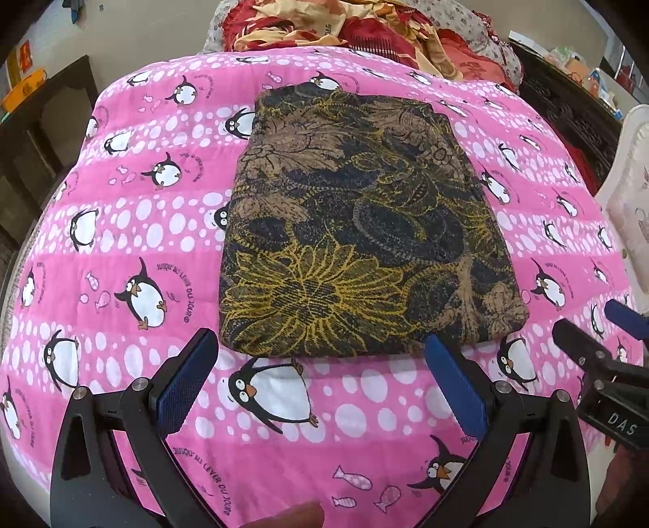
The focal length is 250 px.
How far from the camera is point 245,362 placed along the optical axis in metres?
0.143

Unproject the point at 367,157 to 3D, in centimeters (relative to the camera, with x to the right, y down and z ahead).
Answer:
(3.9, -9.3, 19.7)

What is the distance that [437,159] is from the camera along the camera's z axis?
0.708ft

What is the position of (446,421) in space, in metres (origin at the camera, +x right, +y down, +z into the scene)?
(0.080, 0.100, 0.123)

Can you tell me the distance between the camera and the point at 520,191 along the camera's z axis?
0.254 m

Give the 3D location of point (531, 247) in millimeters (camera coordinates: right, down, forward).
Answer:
(239, -21, 209)

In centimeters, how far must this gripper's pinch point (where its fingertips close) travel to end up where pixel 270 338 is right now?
3.0

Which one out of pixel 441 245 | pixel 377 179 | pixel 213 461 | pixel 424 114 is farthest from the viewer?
pixel 424 114

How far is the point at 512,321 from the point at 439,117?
0.262m

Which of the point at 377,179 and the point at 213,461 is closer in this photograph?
the point at 213,461

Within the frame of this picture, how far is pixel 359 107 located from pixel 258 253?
0.203m

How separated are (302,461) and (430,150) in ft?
0.937

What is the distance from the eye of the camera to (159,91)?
235 mm

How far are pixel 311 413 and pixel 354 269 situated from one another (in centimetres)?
9.2

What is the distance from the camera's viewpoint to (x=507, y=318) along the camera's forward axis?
0.138 m

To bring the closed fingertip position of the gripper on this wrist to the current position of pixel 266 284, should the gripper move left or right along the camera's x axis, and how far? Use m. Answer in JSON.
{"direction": "left", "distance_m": 0.033}

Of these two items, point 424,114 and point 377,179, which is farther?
point 424,114

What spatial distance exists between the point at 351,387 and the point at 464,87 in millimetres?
628

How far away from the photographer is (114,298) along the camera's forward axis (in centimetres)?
15.3

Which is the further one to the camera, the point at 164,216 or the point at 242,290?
the point at 164,216

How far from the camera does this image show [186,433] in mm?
114

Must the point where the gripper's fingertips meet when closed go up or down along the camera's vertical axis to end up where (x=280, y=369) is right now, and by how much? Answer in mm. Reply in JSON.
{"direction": "down", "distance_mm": 29}

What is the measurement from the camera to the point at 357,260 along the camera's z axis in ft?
0.499

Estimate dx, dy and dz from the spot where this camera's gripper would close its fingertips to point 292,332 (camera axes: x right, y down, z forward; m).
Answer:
(-0.016, 0.003, 0.007)

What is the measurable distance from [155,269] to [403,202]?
0.661 ft

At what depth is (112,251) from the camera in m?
0.171

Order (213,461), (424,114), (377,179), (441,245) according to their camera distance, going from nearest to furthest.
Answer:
(213,461) → (441,245) → (377,179) → (424,114)
